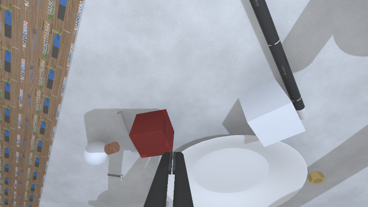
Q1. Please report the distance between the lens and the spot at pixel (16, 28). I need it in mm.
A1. 949

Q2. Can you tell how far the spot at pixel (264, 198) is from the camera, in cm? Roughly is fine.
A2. 27

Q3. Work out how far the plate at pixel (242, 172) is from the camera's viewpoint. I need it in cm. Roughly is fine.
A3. 25

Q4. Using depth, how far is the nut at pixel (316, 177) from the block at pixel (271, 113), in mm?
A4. 163

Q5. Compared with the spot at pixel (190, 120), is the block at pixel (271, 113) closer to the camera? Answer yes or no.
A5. Yes

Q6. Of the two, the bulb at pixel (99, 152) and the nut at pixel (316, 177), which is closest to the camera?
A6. bulb

